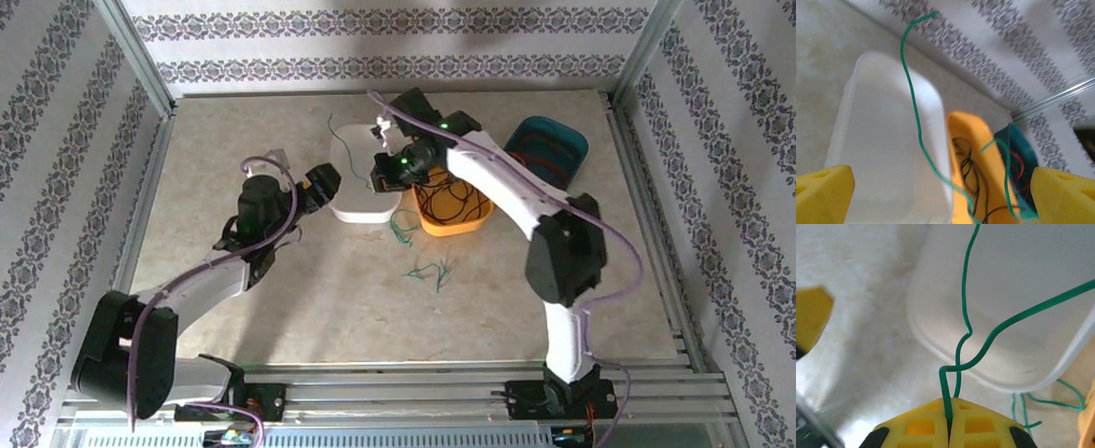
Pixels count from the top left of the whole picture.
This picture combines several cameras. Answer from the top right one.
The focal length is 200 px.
1. Tell the distance of the fingers tips to the orange tray at (x=959, y=132). (Unit: centimeters) Digits only.
36.1
